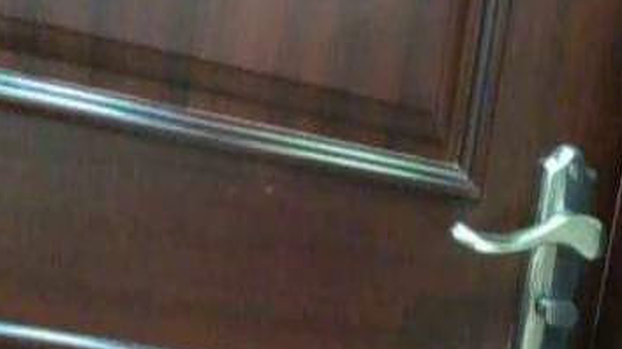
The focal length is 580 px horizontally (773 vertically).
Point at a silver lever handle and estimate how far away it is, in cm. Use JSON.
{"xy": [578, 231], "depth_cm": 44.3}
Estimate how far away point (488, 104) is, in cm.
47.4
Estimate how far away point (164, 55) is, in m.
0.44
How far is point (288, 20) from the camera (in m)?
0.45
